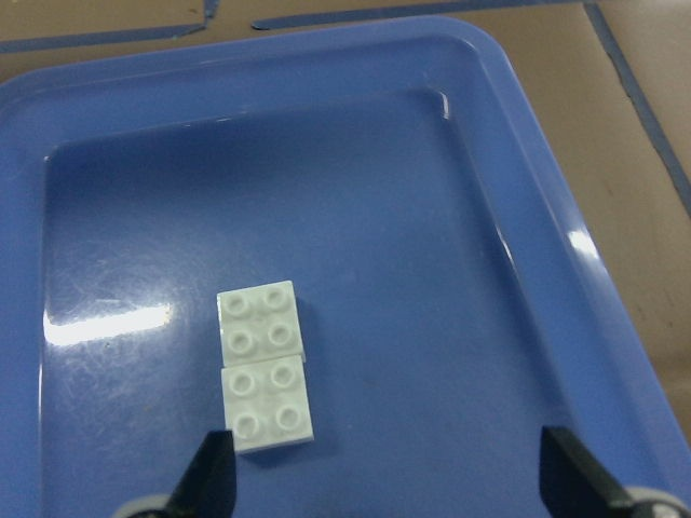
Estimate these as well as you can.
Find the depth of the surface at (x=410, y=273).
approximately 237 millimeters
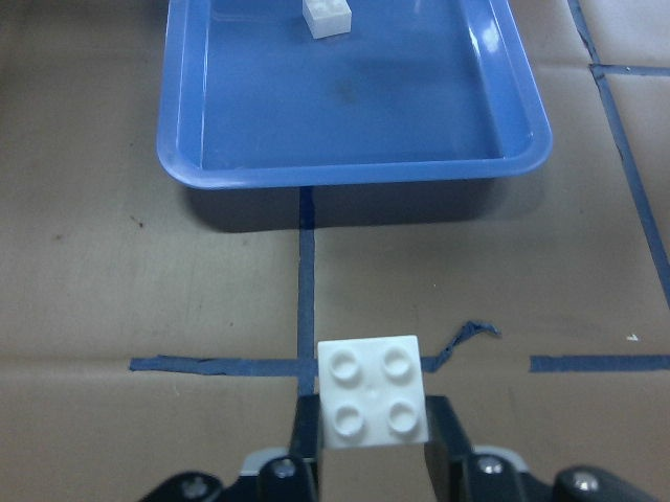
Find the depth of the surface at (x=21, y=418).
approximately 265 millimeters
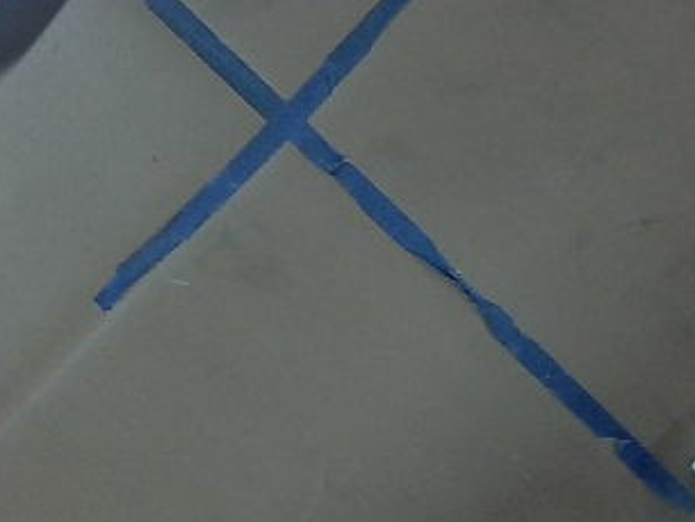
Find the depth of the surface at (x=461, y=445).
approximately 416 millimeters
